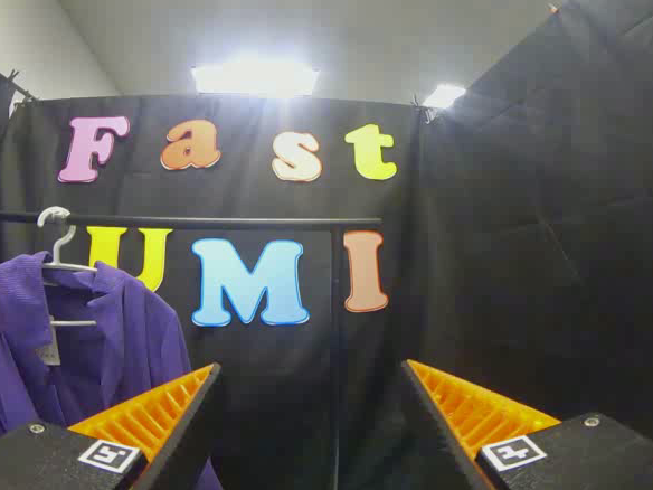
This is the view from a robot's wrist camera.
Question: Report the depth value at the purple shirt at pixel (44,354). (Unit: metres)
Answer: 0.39

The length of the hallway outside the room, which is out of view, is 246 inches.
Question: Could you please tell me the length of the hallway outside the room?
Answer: 246 inches

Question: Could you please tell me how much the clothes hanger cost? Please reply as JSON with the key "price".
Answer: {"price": "can't tell from the photo"}

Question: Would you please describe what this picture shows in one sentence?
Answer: A gripper with two orange-and-black fingers faces a black curtain decorated with colourful letters, with a purple garment hanging from a rail on the left.

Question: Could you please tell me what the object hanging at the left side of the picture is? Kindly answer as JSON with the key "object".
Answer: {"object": "a purple garment on a white hanger"}

